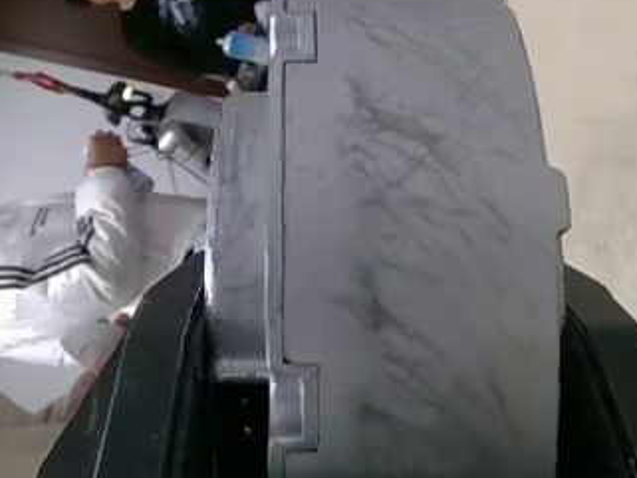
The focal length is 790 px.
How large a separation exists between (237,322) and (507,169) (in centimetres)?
2.9

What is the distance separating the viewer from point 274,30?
0.078 m

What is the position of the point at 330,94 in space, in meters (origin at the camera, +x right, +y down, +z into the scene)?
(0.001, -0.014, 0.075)

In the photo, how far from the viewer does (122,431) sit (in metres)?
0.066

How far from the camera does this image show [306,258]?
6.9cm

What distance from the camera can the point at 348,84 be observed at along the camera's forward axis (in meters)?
0.075

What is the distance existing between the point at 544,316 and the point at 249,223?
28 millimetres

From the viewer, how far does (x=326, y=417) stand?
6.8 cm

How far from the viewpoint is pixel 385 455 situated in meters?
0.069

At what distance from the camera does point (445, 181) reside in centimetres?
7.2

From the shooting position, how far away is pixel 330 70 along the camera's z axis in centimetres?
7.6

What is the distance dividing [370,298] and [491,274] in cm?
1.1

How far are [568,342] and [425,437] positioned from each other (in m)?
0.019

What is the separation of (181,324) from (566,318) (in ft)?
0.124

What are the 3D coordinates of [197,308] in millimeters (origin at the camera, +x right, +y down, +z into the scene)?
(-12, 7, 79)

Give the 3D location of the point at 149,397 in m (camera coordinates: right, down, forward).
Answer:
(-0.015, 0.014, 0.069)

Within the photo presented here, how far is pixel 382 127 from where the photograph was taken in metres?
0.073
